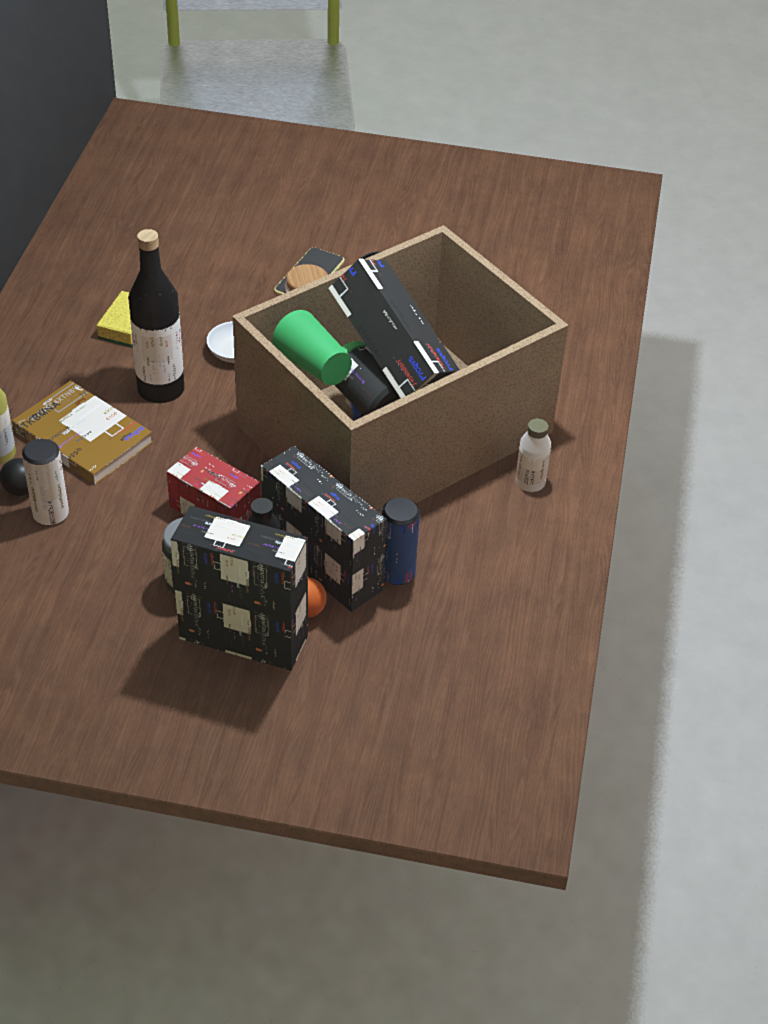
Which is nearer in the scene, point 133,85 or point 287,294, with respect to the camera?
point 287,294

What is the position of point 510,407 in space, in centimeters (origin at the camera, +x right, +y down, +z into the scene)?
(19.2, -15.8, 245.3)

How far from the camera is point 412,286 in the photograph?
2600mm

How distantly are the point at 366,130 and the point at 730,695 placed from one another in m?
2.058

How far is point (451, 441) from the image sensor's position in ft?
7.908

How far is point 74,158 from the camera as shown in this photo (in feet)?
9.931

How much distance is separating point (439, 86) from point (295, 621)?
2.826 m

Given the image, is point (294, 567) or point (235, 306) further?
point (235, 306)

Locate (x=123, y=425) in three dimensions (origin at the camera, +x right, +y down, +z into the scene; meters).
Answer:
(-0.405, -0.134, 2.518)

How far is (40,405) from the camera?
2.543 metres

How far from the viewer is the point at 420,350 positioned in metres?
2.324

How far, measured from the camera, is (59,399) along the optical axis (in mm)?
2554

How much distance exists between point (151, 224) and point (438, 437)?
0.836m

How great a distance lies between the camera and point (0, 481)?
2.411 meters

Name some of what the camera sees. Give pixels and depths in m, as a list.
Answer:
- can [401, 540]: 2.264 m
- cup [311, 347]: 2.360 m

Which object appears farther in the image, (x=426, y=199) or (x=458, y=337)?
(x=426, y=199)

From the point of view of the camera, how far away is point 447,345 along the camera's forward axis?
2697 mm

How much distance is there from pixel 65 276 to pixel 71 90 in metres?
0.389
